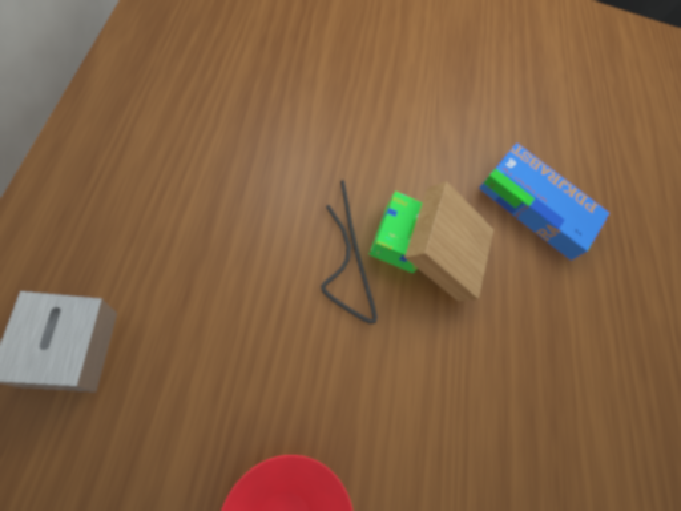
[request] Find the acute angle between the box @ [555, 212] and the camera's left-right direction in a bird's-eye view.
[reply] Approximately 40°
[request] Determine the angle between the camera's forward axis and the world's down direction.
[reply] Approximately 26°
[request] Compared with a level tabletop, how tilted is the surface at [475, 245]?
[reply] Approximately 29°
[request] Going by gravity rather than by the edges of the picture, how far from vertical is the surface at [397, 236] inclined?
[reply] Approximately 90°
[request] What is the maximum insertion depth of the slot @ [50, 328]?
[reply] Approximately 8 millimetres
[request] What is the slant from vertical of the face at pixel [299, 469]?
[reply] Approximately 37°
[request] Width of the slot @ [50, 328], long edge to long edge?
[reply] Approximately 7 millimetres
